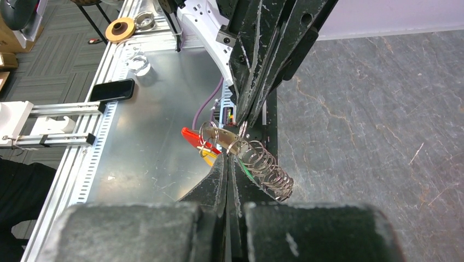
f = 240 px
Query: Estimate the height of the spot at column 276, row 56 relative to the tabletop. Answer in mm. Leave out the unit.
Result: 437
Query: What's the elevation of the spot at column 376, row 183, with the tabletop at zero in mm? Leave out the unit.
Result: 0
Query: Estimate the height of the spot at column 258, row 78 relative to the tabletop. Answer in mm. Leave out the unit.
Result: 433
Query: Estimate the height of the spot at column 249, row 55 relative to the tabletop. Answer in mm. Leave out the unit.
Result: 420
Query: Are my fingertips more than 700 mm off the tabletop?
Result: No
